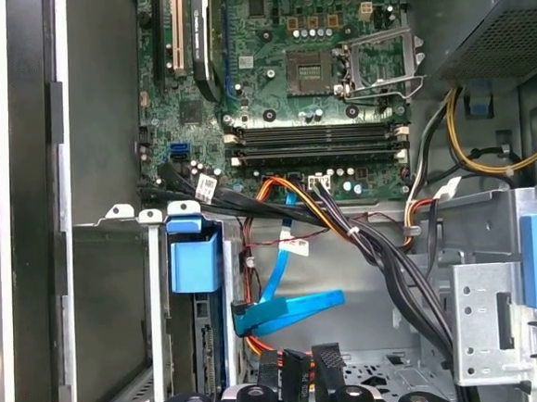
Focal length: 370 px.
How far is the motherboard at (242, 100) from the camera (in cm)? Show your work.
True size ≈ 24.3 cm
Edge pixels: (140, 100), (408, 100)
Apparent size = 408 - 140 = 268 px
Distance = focal length · true size / apparent size = 370 · 24.3 / 268 = 33.5 cm
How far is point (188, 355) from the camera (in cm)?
19.4
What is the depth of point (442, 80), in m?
0.30
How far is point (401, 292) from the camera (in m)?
0.23
